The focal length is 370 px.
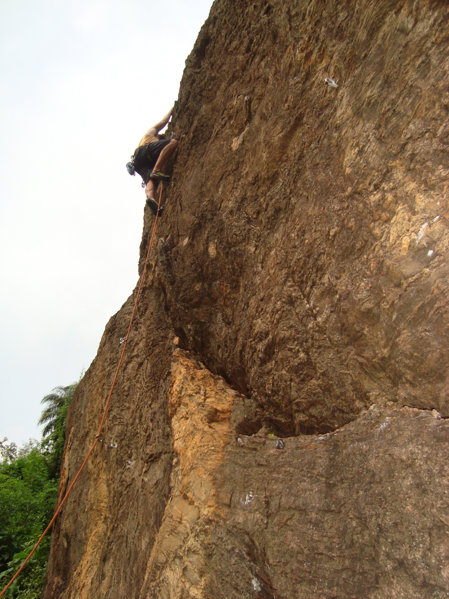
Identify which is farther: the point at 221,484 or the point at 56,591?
the point at 56,591

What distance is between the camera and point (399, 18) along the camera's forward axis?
2539mm

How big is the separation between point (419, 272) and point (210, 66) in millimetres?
4655

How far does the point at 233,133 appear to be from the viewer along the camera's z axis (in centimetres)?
448

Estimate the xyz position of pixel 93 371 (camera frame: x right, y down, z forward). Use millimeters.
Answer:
(-2125, 1164, 6012)

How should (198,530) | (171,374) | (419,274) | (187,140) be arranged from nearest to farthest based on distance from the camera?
(419,274) → (198,530) → (171,374) → (187,140)

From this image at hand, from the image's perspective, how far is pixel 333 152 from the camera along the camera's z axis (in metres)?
3.02

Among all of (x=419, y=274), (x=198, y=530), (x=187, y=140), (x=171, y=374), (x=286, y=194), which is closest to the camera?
(x=419, y=274)

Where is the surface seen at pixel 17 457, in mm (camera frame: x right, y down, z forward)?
(-7579, 5794, 13617)

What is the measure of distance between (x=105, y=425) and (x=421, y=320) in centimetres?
419

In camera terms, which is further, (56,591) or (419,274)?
(56,591)

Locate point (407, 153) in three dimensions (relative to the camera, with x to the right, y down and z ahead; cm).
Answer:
(120, -96, 243)

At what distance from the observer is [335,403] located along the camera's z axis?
2.72 m

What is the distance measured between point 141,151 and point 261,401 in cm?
489

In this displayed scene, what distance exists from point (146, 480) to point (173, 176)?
4182mm

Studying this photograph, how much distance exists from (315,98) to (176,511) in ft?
12.2

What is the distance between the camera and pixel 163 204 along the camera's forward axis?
5.77 m

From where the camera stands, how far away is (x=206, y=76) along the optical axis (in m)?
5.34

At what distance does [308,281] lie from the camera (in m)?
3.02

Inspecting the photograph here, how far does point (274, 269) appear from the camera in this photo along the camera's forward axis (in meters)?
3.36

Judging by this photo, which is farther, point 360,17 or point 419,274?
point 360,17

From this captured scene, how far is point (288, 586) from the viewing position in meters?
2.10

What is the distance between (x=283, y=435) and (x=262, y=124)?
316 cm
